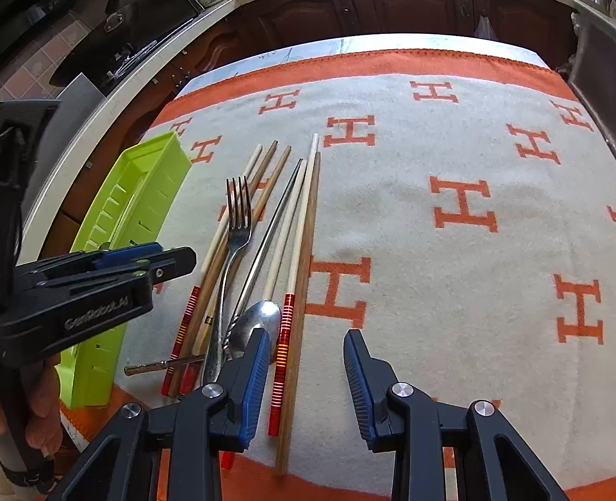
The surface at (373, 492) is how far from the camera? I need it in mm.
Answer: 108 mm
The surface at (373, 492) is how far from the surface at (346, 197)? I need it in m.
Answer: 0.199 m
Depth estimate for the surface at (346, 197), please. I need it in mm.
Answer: 203 mm
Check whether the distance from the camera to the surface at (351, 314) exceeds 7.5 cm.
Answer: yes
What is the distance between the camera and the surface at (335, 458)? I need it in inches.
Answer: 4.9 in
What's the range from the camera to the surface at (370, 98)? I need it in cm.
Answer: 25.3 cm
